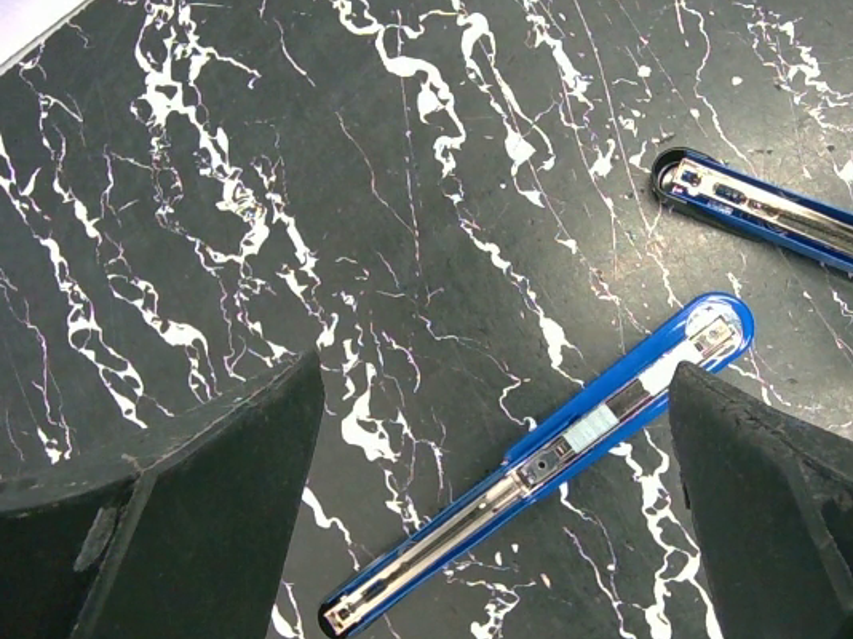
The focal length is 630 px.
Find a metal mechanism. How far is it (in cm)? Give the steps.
Position in the image: (714, 334)
Edge pixels: (516, 444), (551, 490)
Size in the image = √((551 − 516)² + (490 − 444)²) = 58 px
Real size ≈ 3.2 cm
Distance from the camera = focal length × real size / size in the image = 630 × 3.2 / 58 = 34.8 cm
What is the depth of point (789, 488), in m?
0.085
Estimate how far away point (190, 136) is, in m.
0.402
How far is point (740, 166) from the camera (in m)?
0.330
